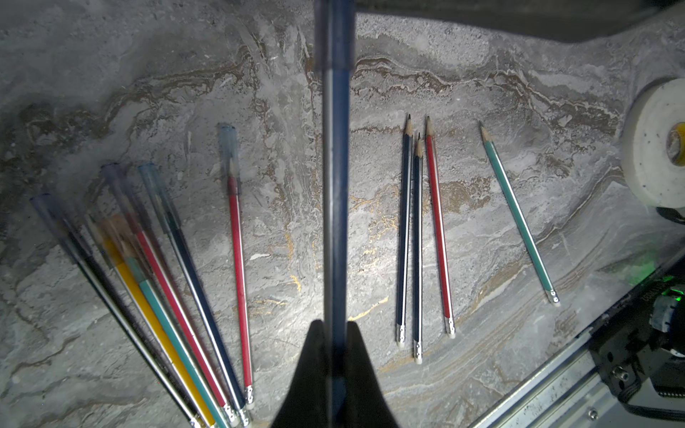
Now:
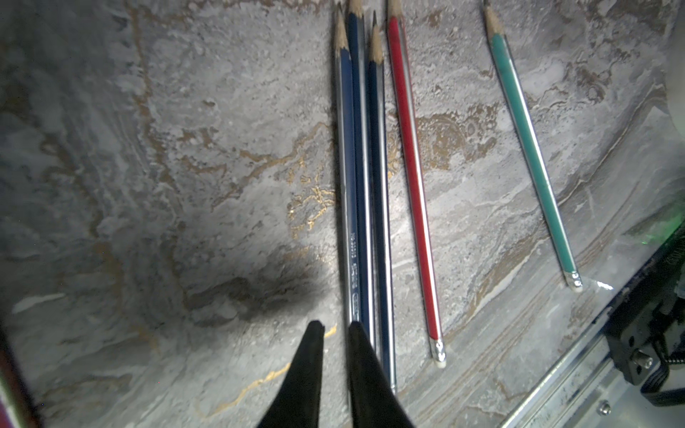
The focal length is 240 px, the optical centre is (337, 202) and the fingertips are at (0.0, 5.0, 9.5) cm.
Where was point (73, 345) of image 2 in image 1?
[267, 280]
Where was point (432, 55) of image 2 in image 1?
[450, 150]
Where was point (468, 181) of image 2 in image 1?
[471, 220]
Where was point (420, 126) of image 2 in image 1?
[442, 187]
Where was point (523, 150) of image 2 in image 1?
[508, 204]
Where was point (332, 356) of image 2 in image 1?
[384, 315]
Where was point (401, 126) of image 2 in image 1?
[431, 187]
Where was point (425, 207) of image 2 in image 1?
[443, 233]
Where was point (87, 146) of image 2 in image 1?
[290, 189]
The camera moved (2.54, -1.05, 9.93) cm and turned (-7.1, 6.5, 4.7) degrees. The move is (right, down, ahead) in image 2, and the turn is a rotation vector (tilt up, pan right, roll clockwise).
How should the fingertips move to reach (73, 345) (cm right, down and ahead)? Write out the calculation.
Same point in image 1: (267, 280)
Lens distortion: small
Corrected for the turn = (267, 280) rotated by (7.1, -6.5, -4.7) degrees = (245, 257)
Disparity in x = 245 - 73 = 172 px
Pixels from centre = 245 - 337 = -92 px
Depth = (focal length * move right - pixels from centre * move ahead) / disparity = (240 * 2.54 - (-92) * 9.93) / 172 = (609.6 - (-913.56)) / 172 = 1523.16 / 172 = 8.9 cm
Right of the camera: about -9.9 cm
Down from the camera: about 5.0 cm
Offset = (right, down, depth) - fingertips = (-9.9, 5.0, 8.9) - (0.0, 5.0, 9.5) = (-9.9, 0.0, -0.6) cm
Would closing now pinch that exact spot? no
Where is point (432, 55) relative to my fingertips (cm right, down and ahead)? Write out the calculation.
Same point in image 1: (450, 150)
Lens distortion: small
Corrected for the turn = (450, 150) rotated by (7.1, -6.5, -4.7) degrees = (416, 113)
Disparity in y = 113 - 55 = 58 px
Pixels from centre = 113 - 202 = -89 px
Depth = (focal length * move down - pixels from centre * move ahead) / disparity = (240 * (-1.05) - (-89) * 9.93) / 58 = (-252 - (-883.77)) / 58 = 631.77 / 58 = 10.9 cm
Right of the camera: about 4.4 cm
Down from the camera: about -6.3 cm
Offset = (right, down, depth) - fingertips = (4.4, -6.3, 10.9) - (0.0, 5.0, 9.5) = (4.4, -11.3, 1.4) cm
Would closing now pinch that exact spot? no
